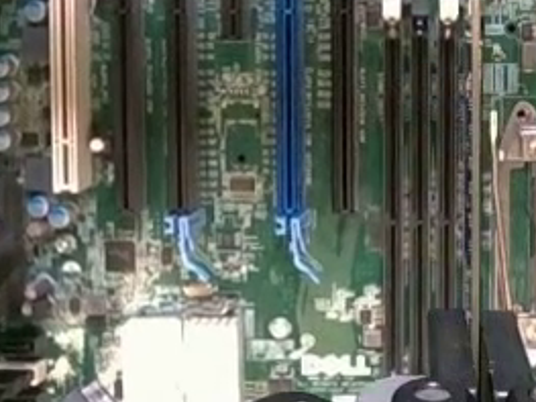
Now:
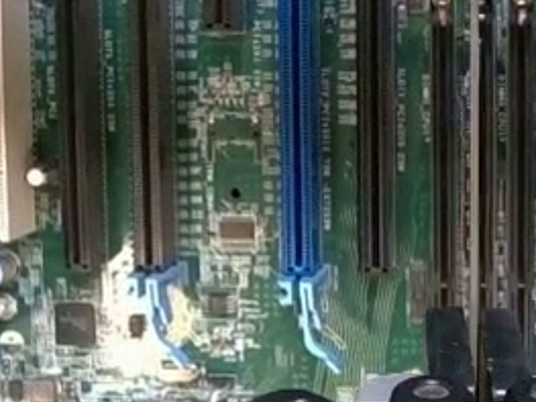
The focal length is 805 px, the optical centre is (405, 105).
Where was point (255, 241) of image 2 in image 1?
[256, 193]
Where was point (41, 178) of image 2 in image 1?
[101, 146]
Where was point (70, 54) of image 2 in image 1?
[123, 56]
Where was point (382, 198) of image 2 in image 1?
[349, 160]
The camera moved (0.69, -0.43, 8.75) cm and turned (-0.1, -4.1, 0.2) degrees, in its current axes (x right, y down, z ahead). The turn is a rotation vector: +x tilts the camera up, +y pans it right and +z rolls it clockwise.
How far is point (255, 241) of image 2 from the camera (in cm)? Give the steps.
Same point in image 1: (256, 193)
Lens distortion: small
With the camera's turn undone = (256, 193) rotated by (0.1, 4.1, -0.2) degrees = (315, 191)
Disparity in x = 315 − 255 = 60 px
Pixels from centre = 315 − 405 = -90 px
Depth = (focal length × move right − pixels from centre × move ahead) / disparity = (805 × 0.69 − (-90) × 8.75) / 60 = (555.45 − (-787.5)) / 60 = 1342.95 / 60 = 22.4 cm
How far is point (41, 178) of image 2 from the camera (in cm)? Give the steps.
Same point in image 1: (101, 146)
Lens distortion: small
With the camera's turn undone = (101, 146) rotated by (0.1, 4.1, -0.2) degrees = (165, 145)
Disparity in x = 165 − 41 = 124 px
Pixels from centre = 165 − 405 = -240 px
Depth = (focal length × move right − pixels from centre × move ahead) / disparity = (805 × 0.69 − (-240) × 8.75) / 124 = (555.45 − (-2100)) / 124 = 2655.45 / 124 = 21.4 cm
